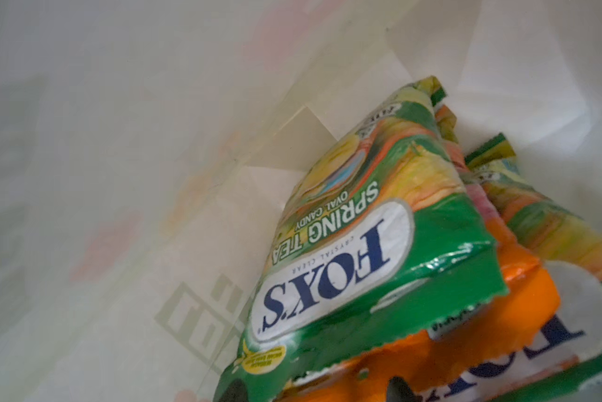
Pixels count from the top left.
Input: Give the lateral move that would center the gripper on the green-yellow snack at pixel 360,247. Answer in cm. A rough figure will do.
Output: right 2 centimetres
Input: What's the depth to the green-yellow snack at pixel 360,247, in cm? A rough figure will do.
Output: about 12 centimetres
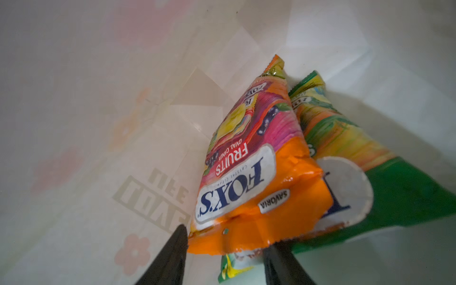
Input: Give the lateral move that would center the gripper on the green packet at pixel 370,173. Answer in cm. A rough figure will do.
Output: right 8 centimetres
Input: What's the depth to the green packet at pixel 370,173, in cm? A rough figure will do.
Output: about 8 centimetres
